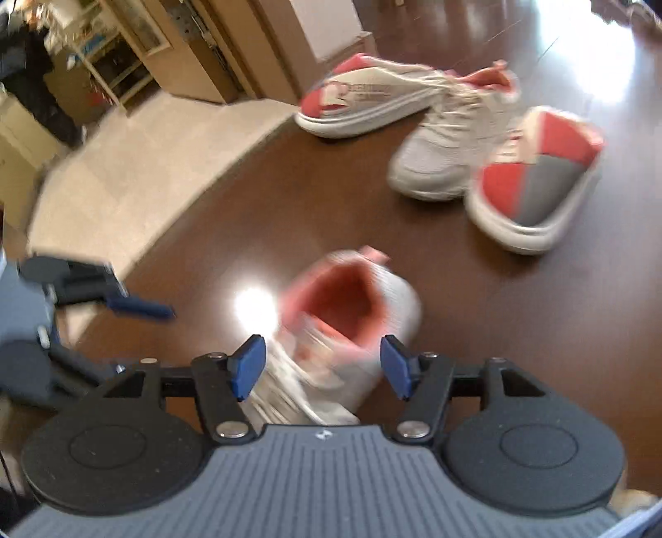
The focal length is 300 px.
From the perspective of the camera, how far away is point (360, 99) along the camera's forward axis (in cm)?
40.0

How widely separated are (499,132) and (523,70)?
1.021 ft

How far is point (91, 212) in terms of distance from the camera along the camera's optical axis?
71.9cm

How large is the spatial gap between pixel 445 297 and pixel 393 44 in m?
0.650

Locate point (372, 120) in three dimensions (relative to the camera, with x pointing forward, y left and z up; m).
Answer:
(0.417, -0.073, 0.225)

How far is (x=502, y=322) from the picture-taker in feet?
0.811

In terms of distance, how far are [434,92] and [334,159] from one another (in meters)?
0.196

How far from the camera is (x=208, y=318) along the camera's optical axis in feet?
1.209

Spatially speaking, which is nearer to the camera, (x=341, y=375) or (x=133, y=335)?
(x=341, y=375)

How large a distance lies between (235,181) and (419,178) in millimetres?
308

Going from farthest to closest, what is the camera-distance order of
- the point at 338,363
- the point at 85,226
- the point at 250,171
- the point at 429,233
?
1. the point at 85,226
2. the point at 250,171
3. the point at 429,233
4. the point at 338,363

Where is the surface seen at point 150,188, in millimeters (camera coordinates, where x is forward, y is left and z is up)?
(606, 393, 190)

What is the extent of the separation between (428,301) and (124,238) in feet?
1.931

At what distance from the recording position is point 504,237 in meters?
0.257

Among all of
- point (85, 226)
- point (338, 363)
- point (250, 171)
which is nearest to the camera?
point (338, 363)

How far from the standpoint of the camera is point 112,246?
1.829ft

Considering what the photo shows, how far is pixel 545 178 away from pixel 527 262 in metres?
0.086

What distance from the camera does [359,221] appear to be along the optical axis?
35.9 centimetres

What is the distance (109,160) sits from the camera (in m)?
0.890

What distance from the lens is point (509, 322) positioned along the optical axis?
9.61 inches

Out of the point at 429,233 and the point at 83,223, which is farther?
the point at 83,223

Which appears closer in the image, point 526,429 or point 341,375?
point 526,429

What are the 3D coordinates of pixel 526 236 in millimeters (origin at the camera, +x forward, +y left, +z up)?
(245, -192, 33)
